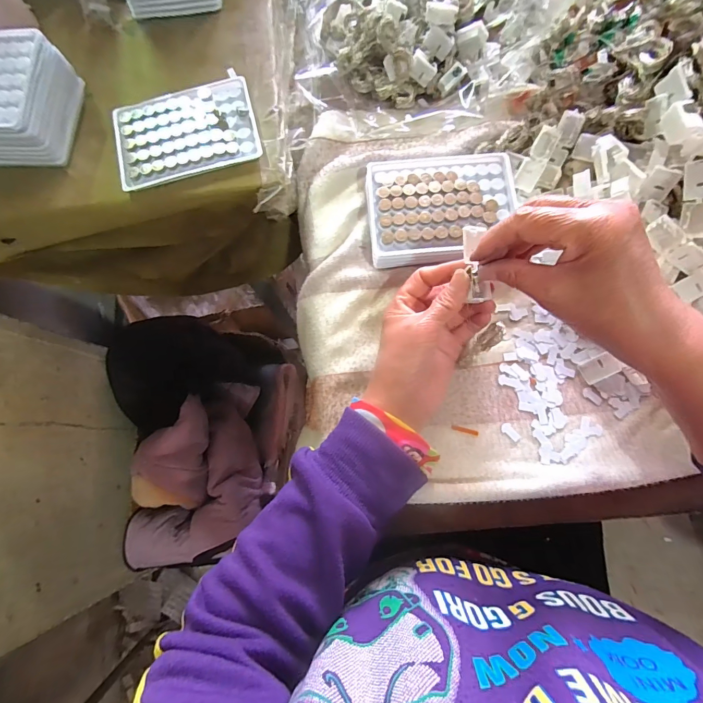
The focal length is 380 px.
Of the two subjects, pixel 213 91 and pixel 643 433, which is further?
pixel 213 91

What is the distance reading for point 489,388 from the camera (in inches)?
12.68

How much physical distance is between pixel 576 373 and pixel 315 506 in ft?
0.799

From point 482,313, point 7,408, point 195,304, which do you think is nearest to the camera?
point 482,313

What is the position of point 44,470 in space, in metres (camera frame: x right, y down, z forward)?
(-0.467, 0.182, 0.573)

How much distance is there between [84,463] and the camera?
65.1cm

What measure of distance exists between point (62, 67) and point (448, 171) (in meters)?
0.361

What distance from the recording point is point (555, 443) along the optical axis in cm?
30.6

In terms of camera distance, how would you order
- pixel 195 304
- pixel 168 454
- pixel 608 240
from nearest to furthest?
1. pixel 608 240
2. pixel 168 454
3. pixel 195 304

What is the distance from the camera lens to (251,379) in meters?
0.785

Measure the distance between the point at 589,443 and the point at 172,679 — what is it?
33.3cm

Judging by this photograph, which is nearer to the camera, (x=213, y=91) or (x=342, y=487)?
(x=342, y=487)

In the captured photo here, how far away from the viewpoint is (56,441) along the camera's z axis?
1.968 feet

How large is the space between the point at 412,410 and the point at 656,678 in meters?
0.191

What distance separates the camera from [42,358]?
0.591m

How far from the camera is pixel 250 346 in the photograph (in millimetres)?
780

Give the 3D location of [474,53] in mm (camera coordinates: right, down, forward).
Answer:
(131, -313, 407)

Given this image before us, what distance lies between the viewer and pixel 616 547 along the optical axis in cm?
94.8

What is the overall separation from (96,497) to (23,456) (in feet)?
0.559

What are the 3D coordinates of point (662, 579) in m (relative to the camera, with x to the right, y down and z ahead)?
(0.765, 0.563, 0.902)

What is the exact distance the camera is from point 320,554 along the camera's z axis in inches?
9.66

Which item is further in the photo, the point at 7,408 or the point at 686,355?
the point at 7,408

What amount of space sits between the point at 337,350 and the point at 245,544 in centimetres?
16.7
